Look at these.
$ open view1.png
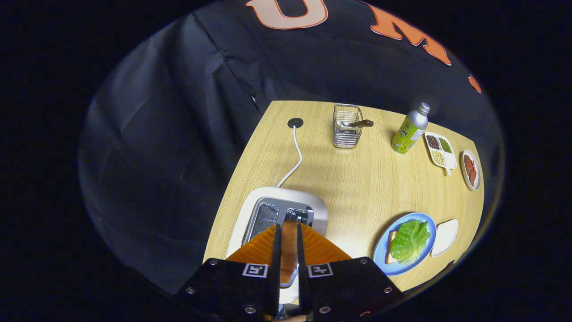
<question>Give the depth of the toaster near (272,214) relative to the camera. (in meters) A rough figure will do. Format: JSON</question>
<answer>{"result_m": 0.20}</answer>
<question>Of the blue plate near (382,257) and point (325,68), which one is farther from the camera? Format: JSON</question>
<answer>{"result": "point (325,68)"}</answer>
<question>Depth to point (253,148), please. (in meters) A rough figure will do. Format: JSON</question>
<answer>{"result_m": 0.49}</answer>
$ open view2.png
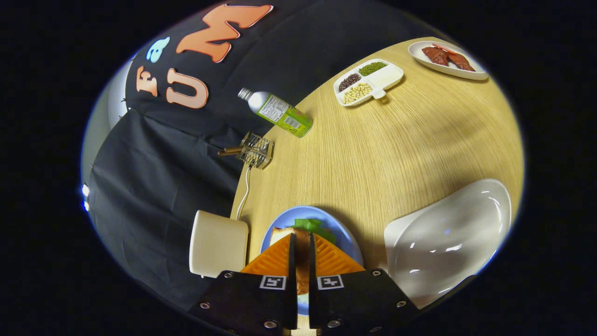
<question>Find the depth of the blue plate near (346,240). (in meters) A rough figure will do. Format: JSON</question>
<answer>{"result_m": 0.14}</answer>
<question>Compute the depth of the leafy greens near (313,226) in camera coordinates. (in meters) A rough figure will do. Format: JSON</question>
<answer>{"result_m": 0.17}</answer>
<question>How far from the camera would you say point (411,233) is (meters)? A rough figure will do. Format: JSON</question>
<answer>{"result_m": 0.11}</answer>
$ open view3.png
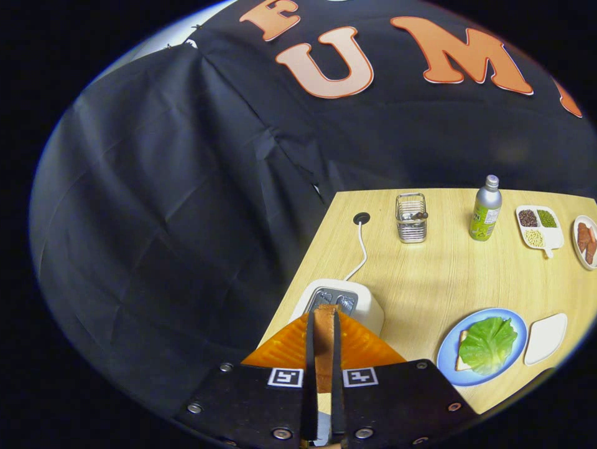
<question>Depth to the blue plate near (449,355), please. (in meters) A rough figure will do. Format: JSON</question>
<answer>{"result_m": 0.22}</answer>
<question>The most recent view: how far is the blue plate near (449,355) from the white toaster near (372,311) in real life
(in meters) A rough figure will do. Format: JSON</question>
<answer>{"result_m": 0.21}</answer>
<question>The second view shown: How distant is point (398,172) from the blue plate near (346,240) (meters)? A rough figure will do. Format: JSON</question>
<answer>{"result_m": 0.11}</answer>
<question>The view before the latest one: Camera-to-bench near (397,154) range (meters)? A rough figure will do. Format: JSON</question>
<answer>{"result_m": 0.16}</answer>
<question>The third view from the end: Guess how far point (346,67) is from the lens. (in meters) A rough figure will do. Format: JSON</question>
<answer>{"result_m": 0.43}</answer>
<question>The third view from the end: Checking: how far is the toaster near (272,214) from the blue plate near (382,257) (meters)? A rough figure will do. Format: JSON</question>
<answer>{"result_m": 0.30}</answer>
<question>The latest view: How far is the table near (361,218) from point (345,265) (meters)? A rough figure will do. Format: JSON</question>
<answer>{"result_m": 0.19}</answer>
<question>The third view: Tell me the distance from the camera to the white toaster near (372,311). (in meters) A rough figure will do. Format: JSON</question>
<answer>{"result_m": 0.28}</answer>
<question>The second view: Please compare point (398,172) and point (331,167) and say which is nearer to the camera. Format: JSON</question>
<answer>{"result": "point (398,172)"}</answer>
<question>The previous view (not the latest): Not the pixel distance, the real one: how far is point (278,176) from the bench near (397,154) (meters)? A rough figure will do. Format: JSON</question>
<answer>{"result_m": 0.30}</answer>
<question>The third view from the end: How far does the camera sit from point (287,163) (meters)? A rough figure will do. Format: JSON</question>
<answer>{"result_m": 0.43}</answer>
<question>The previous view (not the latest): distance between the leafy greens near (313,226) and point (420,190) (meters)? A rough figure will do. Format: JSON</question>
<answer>{"result_m": 0.13}</answer>
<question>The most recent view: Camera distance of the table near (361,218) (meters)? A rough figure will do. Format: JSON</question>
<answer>{"result_m": 0.63}</answer>
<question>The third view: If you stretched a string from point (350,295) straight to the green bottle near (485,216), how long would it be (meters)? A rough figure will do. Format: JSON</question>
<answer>{"result_m": 0.35}</answer>
